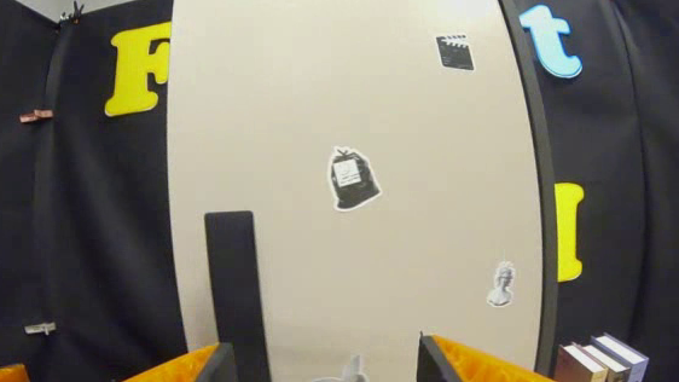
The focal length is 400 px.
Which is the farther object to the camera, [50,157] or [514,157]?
[50,157]

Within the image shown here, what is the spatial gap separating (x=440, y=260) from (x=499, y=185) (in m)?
0.101

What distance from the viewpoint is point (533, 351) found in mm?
353

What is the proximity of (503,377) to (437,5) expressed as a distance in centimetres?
36.9

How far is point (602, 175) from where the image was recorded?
0.854 m

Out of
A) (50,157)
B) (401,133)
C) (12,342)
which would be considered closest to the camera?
(401,133)

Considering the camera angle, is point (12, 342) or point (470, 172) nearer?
point (470, 172)

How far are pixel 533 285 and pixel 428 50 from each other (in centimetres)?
28.5

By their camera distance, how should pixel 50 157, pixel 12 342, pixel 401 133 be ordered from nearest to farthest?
pixel 401 133
pixel 12 342
pixel 50 157

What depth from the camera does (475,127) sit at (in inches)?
13.41

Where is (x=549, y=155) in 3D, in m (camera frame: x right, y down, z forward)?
(0.220, -0.039, 0.361)

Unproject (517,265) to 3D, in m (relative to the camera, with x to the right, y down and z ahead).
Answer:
(0.176, 0.084, 0.348)

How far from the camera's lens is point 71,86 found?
33.76 inches

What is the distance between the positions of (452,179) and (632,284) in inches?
36.79

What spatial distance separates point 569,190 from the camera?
0.858m

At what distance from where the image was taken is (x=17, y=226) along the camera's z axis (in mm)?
737

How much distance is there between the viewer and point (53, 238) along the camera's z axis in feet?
2.642

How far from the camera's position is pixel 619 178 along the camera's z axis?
33.42 inches

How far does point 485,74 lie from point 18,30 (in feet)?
3.978

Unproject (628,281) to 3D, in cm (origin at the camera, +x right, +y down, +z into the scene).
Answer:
(80.5, 29.3, 83.0)

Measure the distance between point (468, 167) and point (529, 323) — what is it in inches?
7.93

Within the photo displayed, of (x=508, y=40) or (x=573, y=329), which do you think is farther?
(x=573, y=329)

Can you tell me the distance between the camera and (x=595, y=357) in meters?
0.490
